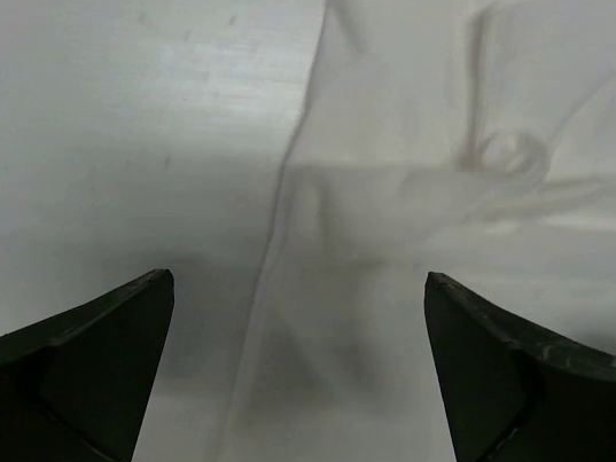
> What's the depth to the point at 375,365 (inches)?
Close to 9.0 inches.
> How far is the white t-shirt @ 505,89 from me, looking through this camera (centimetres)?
The depth is 20.8 centimetres.
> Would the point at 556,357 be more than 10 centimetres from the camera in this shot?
Nope
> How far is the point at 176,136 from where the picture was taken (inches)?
Close to 7.7 inches.
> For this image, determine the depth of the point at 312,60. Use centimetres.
Depth: 19.6 centimetres.
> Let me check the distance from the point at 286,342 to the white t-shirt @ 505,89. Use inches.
I get 6.2 inches.
